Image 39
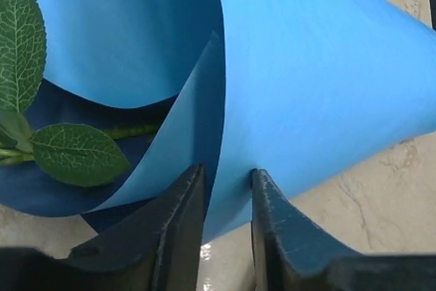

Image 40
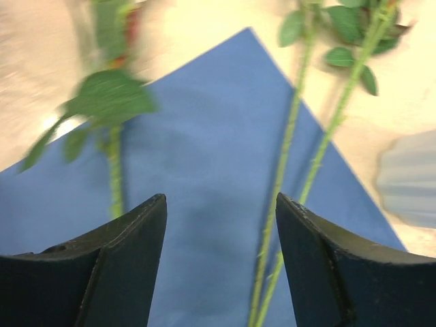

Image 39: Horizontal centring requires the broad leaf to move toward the right.
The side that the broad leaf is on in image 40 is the right.
